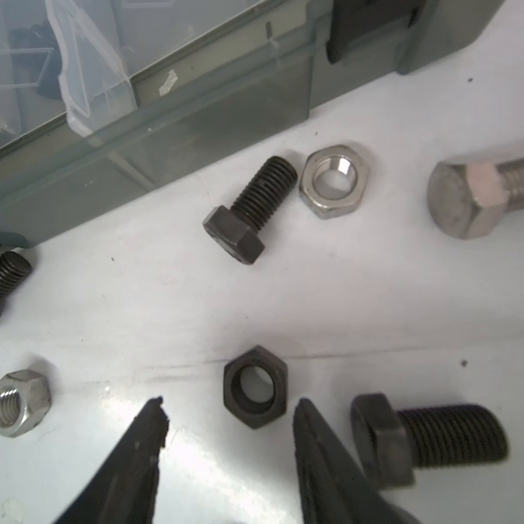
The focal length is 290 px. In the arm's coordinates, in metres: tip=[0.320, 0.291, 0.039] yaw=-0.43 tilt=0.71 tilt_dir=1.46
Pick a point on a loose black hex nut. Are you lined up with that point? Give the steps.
Loose black hex nut: pixel (255, 392)
Going straight down, the gripper lands at: (233, 400)
Offset right in the image ≈ 0.007 m
Offset up in the image ≈ 0.000 m
Image right, in the arm's axes = (cos(yaw), sin(yaw)) = (cos(-0.43), sin(-0.43)) = (0.909, -0.417)
Image up, in the arm's axes = (-sin(yaw), cos(yaw)) = (0.417, 0.909)
Move = offset right * image right + offset up * image up = 0.007 * (0.909, -0.417) + 0.000 * (0.417, 0.909) = (0.006, -0.003) m
Target = tip + move = (0.320, 0.291) + (0.006, -0.003) = (0.326, 0.288) m
Distance to move = sqrt(0.006^2 + (-0.003)^2) = 0.007 m
Lined up (within 0.02 m)? 0.007 < 0.02, so yes
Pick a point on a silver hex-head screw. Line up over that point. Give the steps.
Silver hex-head screw: pixel (498, 186)
Going straight down, the gripper lands at: (233, 400)
Offset right in the image ≈ 0.086 m
Offset up in the image ≈ 0.065 m
Image right, in the arm's axes = (cos(yaw), sin(yaw)) = (cos(-0.43), sin(-0.43)) = (0.909, -0.417)
Image up, in the arm's axes = (-sin(yaw), cos(yaw)) = (0.417, 0.909)
Move = offset right * image right + offset up * image up = 0.086 * (0.909, -0.417) + 0.065 * (0.417, 0.909) = (0.105, 0.023) m
Target = tip + move = (0.320, 0.291) + (0.105, 0.023) = (0.425, 0.314) m
Distance to move = sqrt(0.105^2 + 0.023^2) = 0.107 m
Lined up before moving (within 0.02 m)? 0.107 >= 0.02, so no
